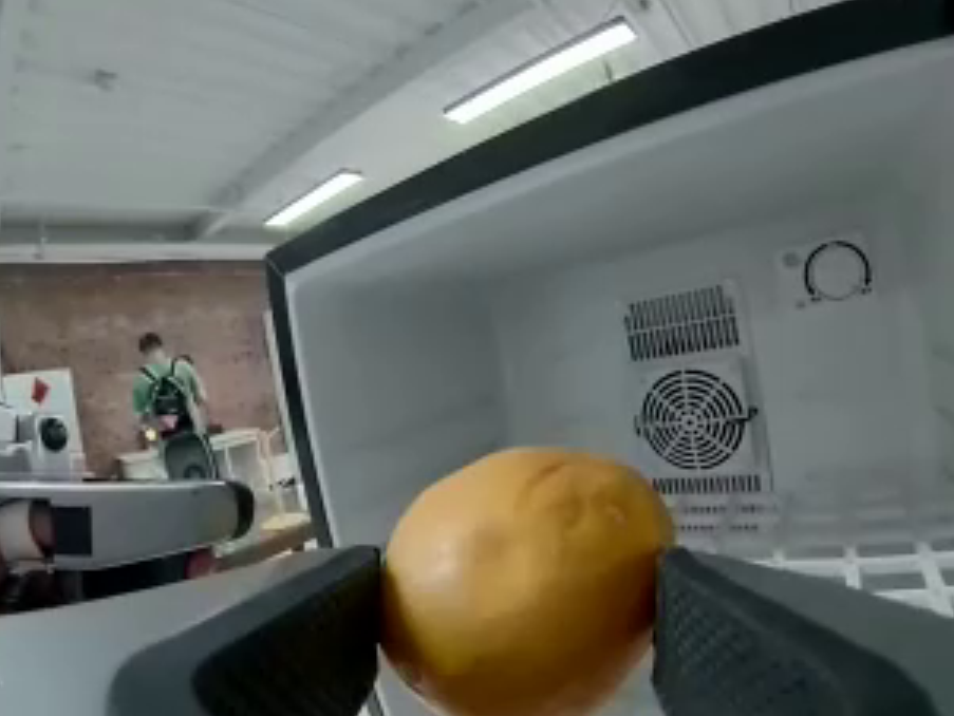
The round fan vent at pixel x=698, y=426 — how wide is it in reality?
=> About 83 millimeters, judging by the image.
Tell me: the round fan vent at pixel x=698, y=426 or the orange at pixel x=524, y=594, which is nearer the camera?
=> The orange is nearer the lens.
